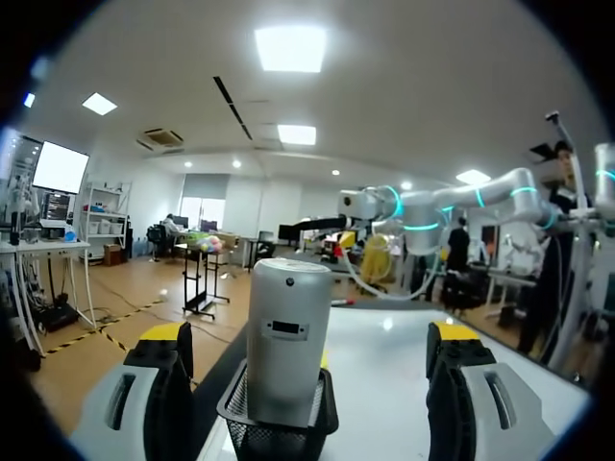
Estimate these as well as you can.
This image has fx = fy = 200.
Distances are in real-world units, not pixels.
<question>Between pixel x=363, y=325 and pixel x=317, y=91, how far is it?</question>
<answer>2.39 m</answer>
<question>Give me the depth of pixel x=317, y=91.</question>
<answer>1.91 m</answer>
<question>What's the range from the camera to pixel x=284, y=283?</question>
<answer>0.10 m</answer>
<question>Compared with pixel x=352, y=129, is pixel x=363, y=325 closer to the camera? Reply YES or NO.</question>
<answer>YES</answer>
